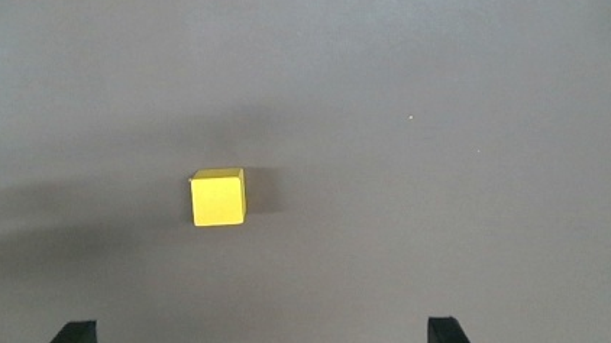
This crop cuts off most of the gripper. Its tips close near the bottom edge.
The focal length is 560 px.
1. So is the small yellow block left of the fingers, or right of them? Use a full sentence.
For alignment with the small yellow block, the direction of travel is left.
2. tcp to the small yellow block along the approach axis, how far
Use a full sentence.
The forward offset of the small yellow block from the gripper's fingertips along the tool axis is 39.4 cm.
